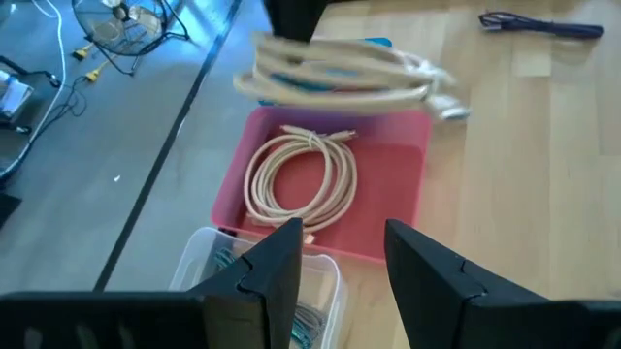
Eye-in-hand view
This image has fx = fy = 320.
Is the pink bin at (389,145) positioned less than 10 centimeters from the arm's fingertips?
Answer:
No
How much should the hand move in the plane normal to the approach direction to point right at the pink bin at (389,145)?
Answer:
9.6 centimeters right / 5.4 centimeters down
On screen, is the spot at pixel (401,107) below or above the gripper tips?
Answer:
Above
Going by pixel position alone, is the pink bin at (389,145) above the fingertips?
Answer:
Yes
